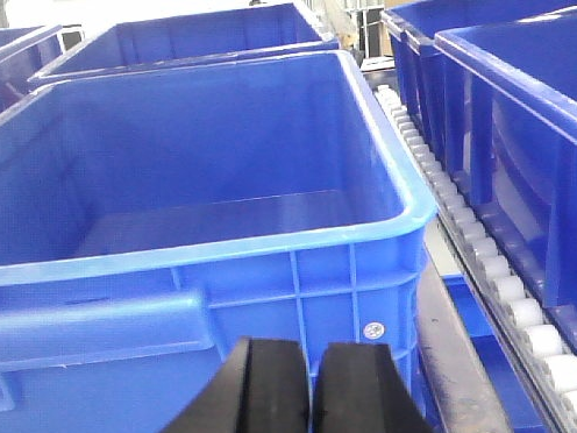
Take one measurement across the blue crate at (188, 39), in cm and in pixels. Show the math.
Actual size ≈ 35.4 cm
Opposite edges: (63, 55), (320, 24)
Size in the image = sqrt((320 - 63)^2 + (55 - 24)^2) = 259 px
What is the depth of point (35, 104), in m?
0.567
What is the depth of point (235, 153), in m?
0.648
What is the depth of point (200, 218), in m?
0.647
